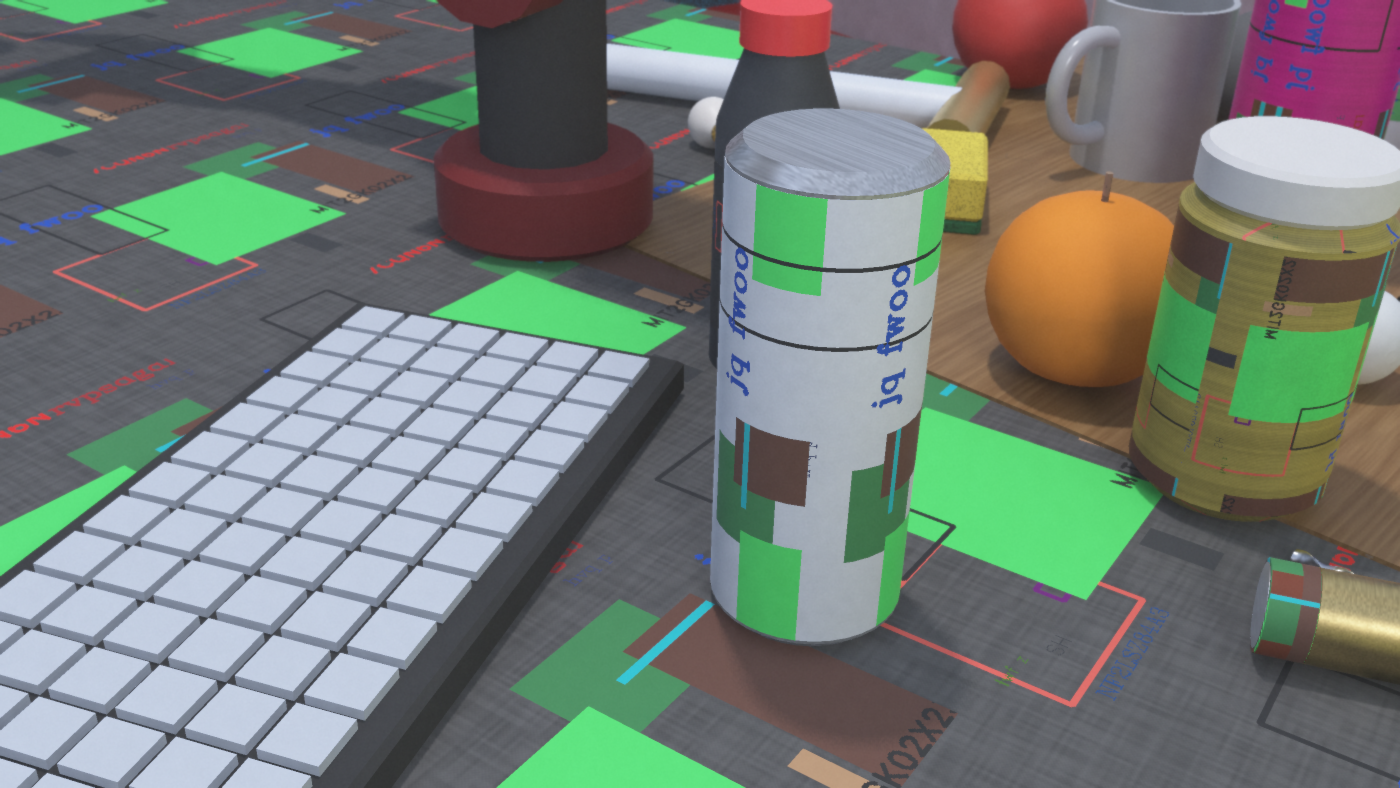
Seen from the camera, which is farther off, the mug located at 1144,86 or point 766,282?
a. the mug located at 1144,86
b. point 766,282
Answer: a
Please identify which of the can located at 821,367 and point 926,392 is nearest the camera.
a. the can located at 821,367
b. point 926,392
Answer: a
What's the distance from my viewpoint to the jar located at 1266,315?
a. 10.7 inches
b. 15.2 inches
c. 7.5 inches
Answer: b
